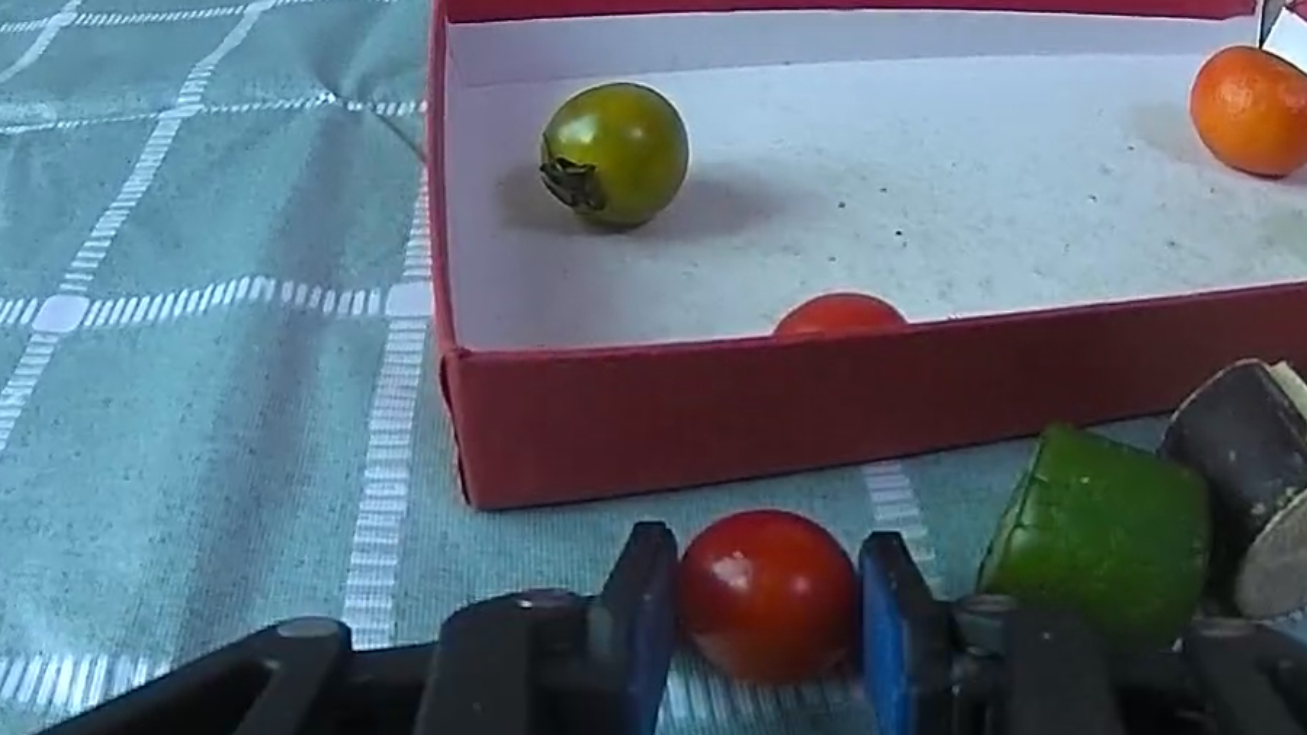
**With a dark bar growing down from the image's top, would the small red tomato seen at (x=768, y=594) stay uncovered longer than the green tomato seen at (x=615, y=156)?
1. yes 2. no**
1. yes

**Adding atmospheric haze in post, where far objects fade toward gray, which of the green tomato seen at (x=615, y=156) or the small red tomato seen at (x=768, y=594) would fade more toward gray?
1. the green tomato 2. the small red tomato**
1. the green tomato

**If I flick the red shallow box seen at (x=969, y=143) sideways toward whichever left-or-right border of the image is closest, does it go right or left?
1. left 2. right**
2. right

